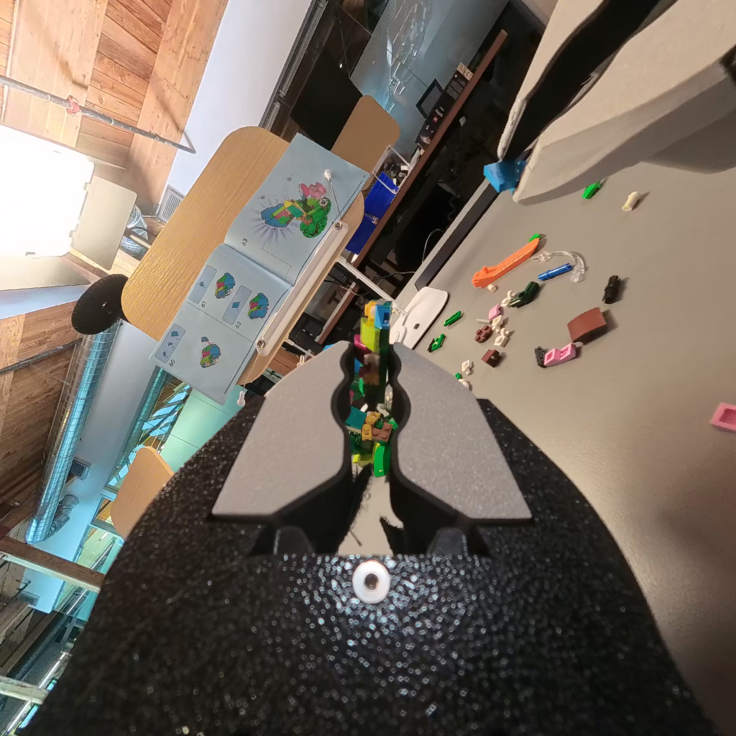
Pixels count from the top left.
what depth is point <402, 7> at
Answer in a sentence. Measured from the camera, point <402, 7> is 291.1 centimeters away.
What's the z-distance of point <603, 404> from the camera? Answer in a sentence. Seen from the camera, point <603, 404> lies at a depth of 13.6 centimeters.
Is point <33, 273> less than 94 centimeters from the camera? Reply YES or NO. YES.
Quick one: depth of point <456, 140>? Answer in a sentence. The z-distance from the camera to point <456, 140> is 147.0 centimeters.
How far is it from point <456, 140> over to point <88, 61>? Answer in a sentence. The vector from point <456, 140> to point <88, 61> has a length of 260.7 centimeters.
